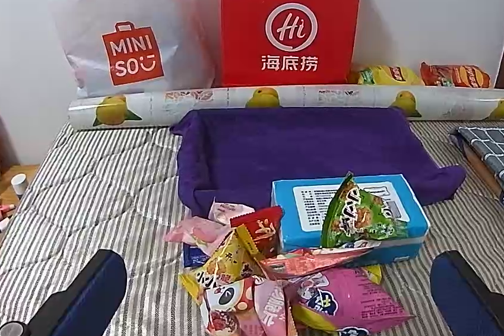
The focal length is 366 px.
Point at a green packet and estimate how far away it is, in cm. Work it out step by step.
Pixel: (360, 214)
Opposite edges: (356, 183), (364, 240)
Size in pixels = sqrt((364 - 356)^2 + (240 - 183)^2) = 58 px
True size ≈ 5.1 cm
Distance from the camera = focal length * true size / size in pixels = 366 * 5.1 / 58 = 32.2 cm
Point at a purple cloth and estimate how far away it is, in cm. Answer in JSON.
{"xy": [303, 152], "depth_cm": 54.5}
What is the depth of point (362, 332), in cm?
28.3
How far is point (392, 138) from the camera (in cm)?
57.3
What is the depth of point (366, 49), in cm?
74.4
